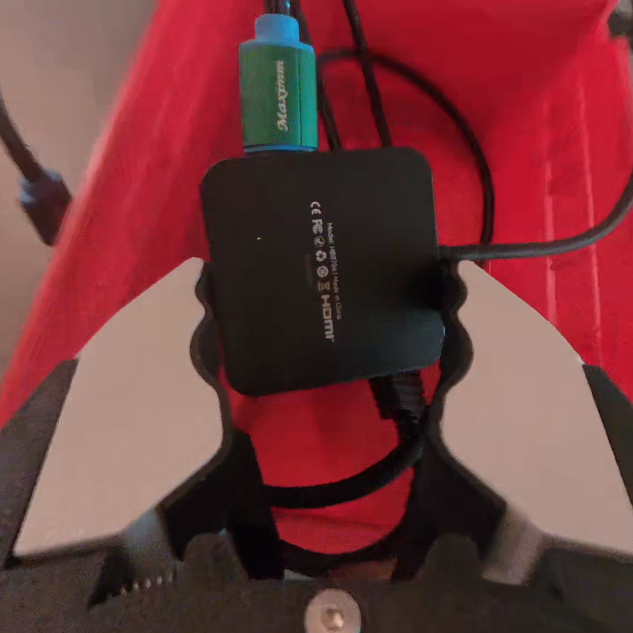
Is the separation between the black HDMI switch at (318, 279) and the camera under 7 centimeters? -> No
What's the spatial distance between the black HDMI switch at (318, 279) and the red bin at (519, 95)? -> Roughly 24.9 centimeters
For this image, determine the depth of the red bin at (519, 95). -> Roughly 29.0 centimeters
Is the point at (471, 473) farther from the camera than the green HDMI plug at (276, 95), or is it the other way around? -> The green HDMI plug at (276, 95)
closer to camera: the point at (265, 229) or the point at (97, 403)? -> The point at (97, 403)
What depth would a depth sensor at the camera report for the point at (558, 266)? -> Roughly 23.5 centimeters
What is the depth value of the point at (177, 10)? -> Roughly 18.2 centimeters
